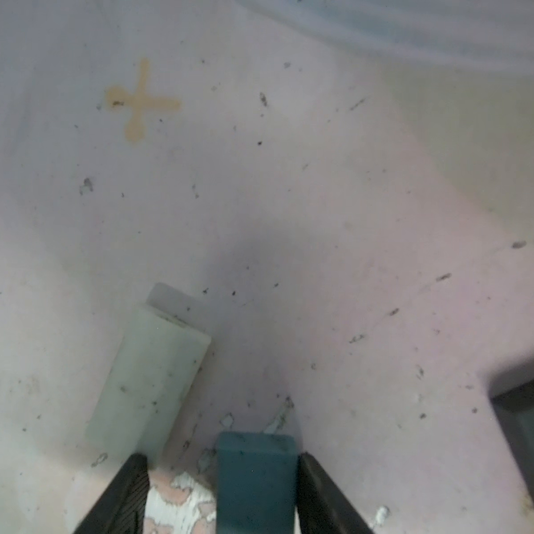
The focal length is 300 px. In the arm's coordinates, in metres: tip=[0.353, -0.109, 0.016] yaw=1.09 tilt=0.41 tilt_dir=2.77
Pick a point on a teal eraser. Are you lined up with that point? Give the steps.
Teal eraser: pixel (256, 484)
Where the gripper would land: (224, 449)
Offset right in the image ~ 0.009 m
Offset up in the image ~ -0.005 m
Image right, in the arm's axes = (cos(yaw), sin(yaw)) = (cos(1.09), sin(1.09)) = (0.462, 0.887)
Image up, in the arm's axes = (-sin(yaw), cos(yaw)) = (-0.887, 0.462)
Move = offset right * image right + offset up * image up = 0.009 * (0.462, 0.887) + (-0.005) * (-0.887, 0.462) = (0.009, 0.006) m
Goal = tip + move = (0.353, -0.109) + (0.009, 0.006) = (0.362, -0.103) m
Distance to move = sqrt(0.009**2 + 0.006**2) = 0.011 m
Lined up (within 0.02 m)? 0.011 < 0.02, so yes
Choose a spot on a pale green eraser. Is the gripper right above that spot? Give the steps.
Pale green eraser: pixel (164, 347)
Where the gripper would land: (224, 449)
Offset right in the image ~ -0.019 m
Offset up in the image ~ 0.032 m
Image right, in the arm's axes = (cos(yaw), sin(yaw)) = (cos(1.09), sin(1.09)) = (0.462, 0.887)
Image up, in the arm's axes = (-sin(yaw), cos(yaw)) = (-0.887, 0.462)
Move = offset right * image right + offset up * image up = -0.019 * (0.462, 0.887) + 0.032 * (-0.887, 0.462) = (-0.037, -0.002) m
Goal = tip + move = (0.353, -0.109) + (-0.037, -0.002) = (0.316, -0.111) m
Distance to move = sqrt((-0.037)**2 + (-0.002)**2) = 0.037 m
Lined up (within 0.02 m)? 0.037 >= 0.02, so no
